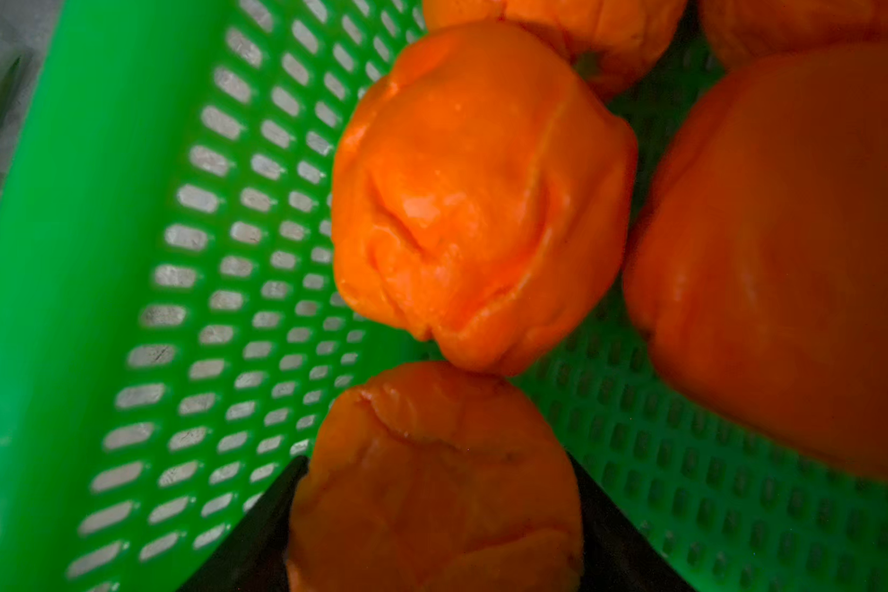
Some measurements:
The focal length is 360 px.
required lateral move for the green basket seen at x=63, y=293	left
